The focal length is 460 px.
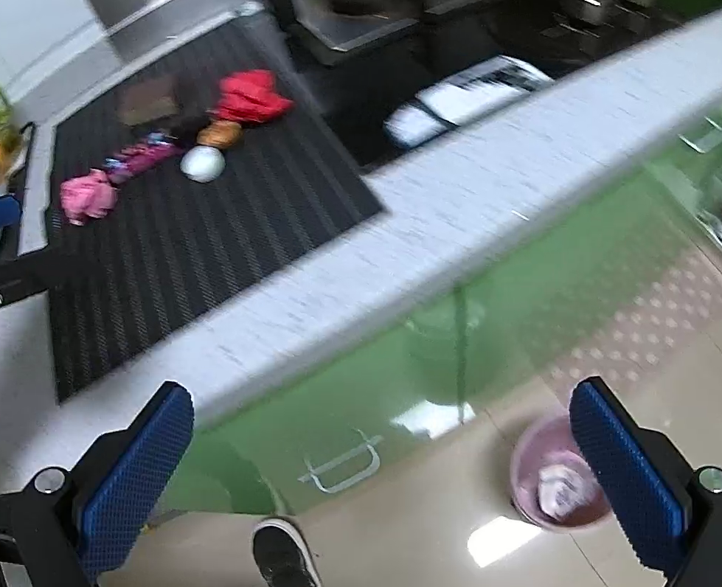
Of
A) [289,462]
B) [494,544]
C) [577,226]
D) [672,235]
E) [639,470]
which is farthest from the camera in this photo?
[494,544]

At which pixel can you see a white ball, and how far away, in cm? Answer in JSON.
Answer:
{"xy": [202, 164], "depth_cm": 36.5}

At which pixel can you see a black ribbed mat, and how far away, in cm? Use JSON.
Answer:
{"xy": [202, 253], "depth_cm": 33.2}

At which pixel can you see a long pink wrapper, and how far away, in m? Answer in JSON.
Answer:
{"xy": [141, 158], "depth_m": 0.381}

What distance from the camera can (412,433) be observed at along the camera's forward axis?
0.74 metres

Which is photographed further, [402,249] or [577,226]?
[577,226]

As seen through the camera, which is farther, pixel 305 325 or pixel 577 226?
pixel 577 226

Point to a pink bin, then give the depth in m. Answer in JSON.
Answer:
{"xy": [554, 481], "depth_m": 0.775}

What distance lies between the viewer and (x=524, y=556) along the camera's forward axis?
2.669 ft

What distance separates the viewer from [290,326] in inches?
11.42

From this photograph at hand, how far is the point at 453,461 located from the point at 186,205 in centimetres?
81.8

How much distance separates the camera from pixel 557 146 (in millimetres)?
313

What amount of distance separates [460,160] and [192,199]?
224 millimetres

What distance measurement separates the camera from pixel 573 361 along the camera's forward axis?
3.225ft

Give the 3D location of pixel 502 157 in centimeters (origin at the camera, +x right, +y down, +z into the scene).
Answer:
(10.6, -10.1, 31.8)

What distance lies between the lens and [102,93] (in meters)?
0.52

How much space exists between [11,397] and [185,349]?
0.657 feet

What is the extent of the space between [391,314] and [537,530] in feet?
2.68

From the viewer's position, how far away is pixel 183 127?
0.39 m

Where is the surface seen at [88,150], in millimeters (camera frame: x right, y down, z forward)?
(-325, -161, 447)

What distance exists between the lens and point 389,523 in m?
0.91

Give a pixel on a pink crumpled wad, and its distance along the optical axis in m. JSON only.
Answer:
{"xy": [89, 198], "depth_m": 0.362}
